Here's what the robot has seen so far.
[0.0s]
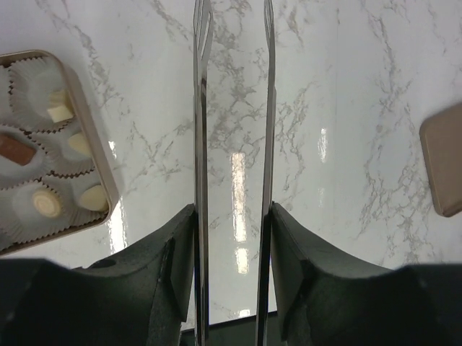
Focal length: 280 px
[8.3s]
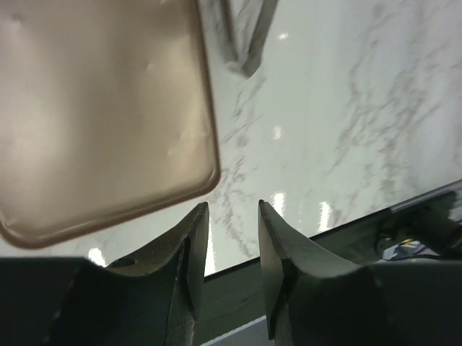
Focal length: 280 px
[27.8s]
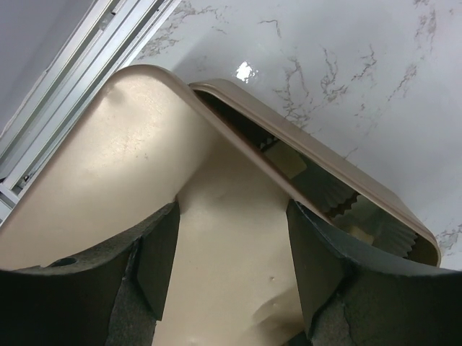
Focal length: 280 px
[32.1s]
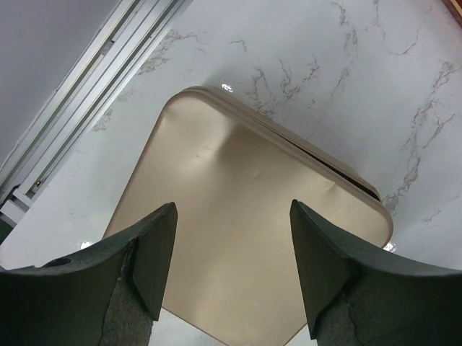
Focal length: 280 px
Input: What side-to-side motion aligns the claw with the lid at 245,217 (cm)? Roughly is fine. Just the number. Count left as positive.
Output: -1
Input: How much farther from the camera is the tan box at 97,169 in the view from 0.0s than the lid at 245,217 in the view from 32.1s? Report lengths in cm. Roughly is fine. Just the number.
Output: 8
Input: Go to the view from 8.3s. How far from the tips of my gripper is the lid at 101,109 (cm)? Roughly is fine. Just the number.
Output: 14
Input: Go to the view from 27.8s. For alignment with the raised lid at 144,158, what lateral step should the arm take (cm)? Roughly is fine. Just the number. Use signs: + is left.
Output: 4
